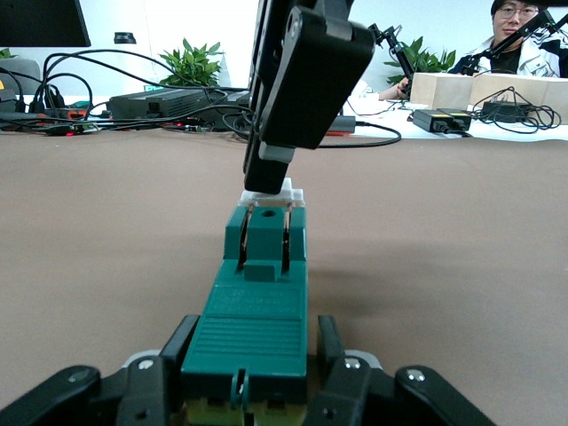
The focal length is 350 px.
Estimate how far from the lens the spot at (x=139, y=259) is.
23.5 centimeters
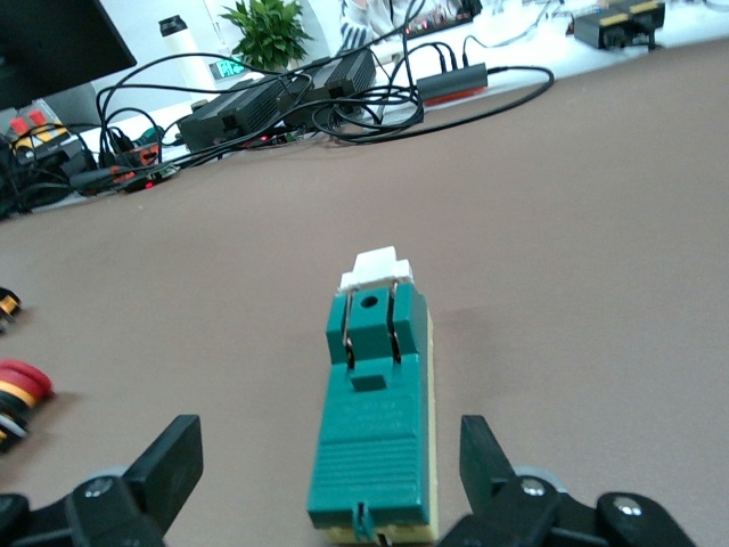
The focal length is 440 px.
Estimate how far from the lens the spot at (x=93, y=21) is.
70.4 centimeters
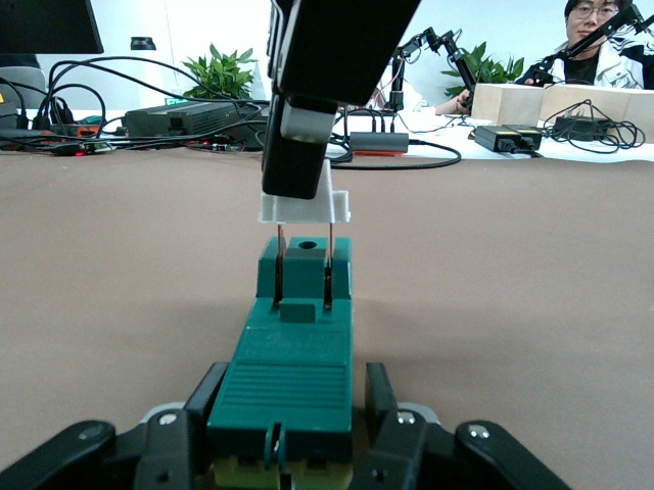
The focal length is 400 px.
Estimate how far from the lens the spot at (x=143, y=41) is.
116.4 centimeters
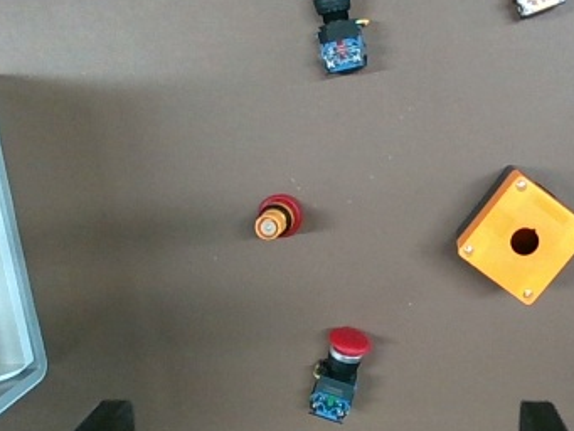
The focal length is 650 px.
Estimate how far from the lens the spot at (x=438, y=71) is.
52.1 centimeters
